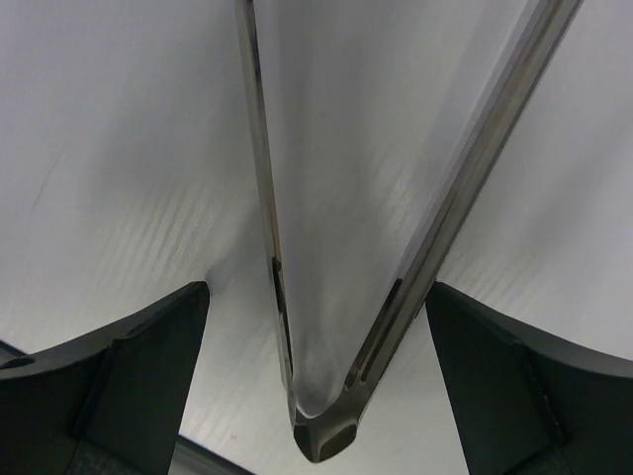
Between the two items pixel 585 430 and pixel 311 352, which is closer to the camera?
pixel 585 430

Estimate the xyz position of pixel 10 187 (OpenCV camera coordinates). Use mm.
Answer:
(-117, -20, 144)

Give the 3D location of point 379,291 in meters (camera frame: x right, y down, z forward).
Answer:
(0.023, 0.019, 0.151)

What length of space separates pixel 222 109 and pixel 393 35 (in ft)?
0.210

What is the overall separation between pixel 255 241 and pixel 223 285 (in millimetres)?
22

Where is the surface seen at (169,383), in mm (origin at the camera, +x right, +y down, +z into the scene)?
(-45, 42, 114)

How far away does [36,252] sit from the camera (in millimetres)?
150

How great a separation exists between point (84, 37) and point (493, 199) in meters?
0.155

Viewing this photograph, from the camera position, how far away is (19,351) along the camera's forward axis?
6.28 inches

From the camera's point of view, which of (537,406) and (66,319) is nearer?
(537,406)

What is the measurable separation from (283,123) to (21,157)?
3.86 inches

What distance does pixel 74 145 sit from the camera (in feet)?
0.460

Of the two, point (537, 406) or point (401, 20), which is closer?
point (537, 406)

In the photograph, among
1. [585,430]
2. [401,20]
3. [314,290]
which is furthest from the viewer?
[314,290]

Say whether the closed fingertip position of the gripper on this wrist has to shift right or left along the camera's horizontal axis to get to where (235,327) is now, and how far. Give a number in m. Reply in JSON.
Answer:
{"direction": "left", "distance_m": 0.032}

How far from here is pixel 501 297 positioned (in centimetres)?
15.1

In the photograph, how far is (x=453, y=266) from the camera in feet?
0.487

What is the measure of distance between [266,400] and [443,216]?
0.104m

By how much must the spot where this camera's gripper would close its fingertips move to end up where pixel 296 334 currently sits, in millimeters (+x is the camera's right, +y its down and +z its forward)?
(-8, 18, 7)

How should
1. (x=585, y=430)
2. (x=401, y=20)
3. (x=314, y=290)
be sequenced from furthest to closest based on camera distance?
(x=314, y=290), (x=401, y=20), (x=585, y=430)

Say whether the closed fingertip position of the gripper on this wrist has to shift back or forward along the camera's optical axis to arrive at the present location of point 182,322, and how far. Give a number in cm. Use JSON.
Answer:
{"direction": "back", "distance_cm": 2.5}

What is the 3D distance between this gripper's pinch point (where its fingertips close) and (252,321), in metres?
0.029

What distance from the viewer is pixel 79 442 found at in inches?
2.84

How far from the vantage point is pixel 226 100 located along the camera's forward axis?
0.136 meters

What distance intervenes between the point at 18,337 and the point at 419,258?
6.55 inches

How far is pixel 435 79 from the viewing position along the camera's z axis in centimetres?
13.3

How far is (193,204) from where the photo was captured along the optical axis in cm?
14.4
